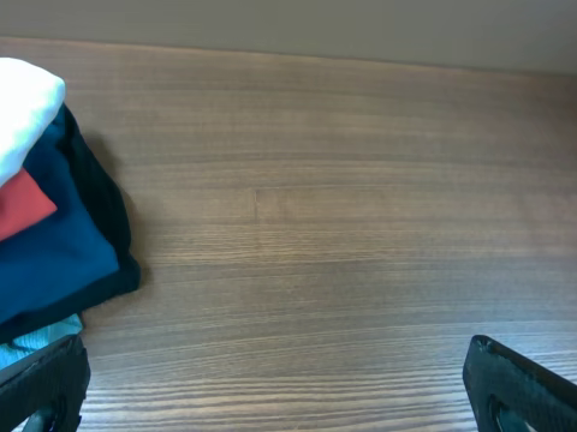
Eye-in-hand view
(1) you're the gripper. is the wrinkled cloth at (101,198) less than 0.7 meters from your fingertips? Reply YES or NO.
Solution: YES.
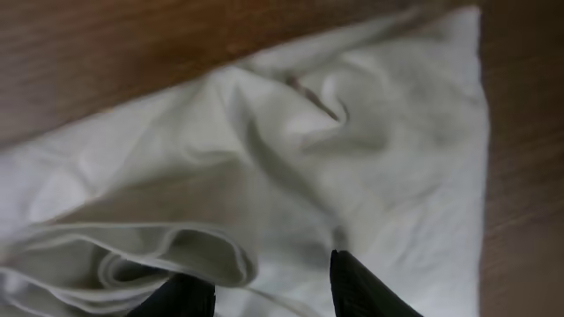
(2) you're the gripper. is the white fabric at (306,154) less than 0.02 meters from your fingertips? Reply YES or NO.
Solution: NO.
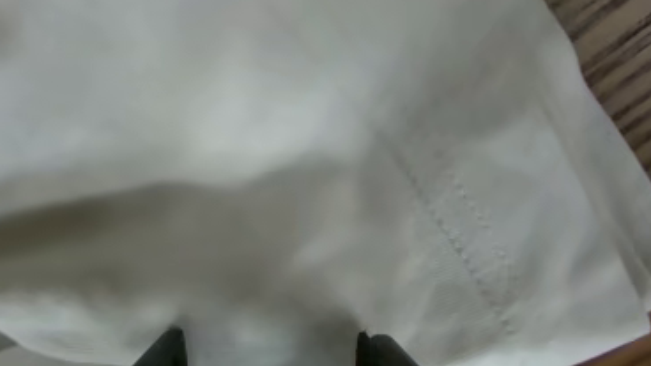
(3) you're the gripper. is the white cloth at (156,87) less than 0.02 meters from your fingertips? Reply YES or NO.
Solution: NO.
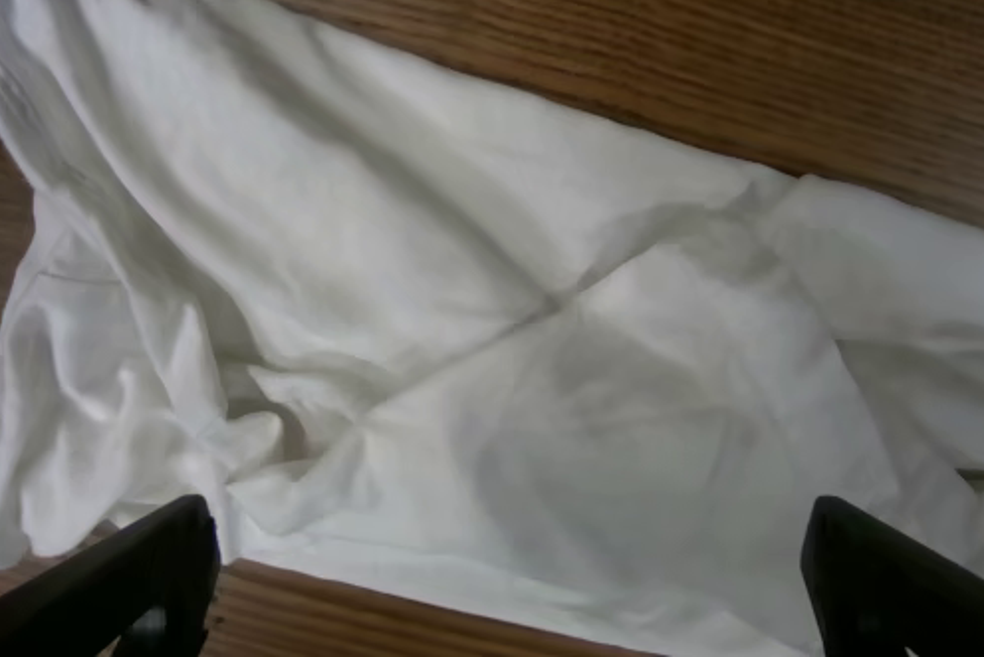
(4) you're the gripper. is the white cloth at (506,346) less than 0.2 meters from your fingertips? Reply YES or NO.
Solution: YES.
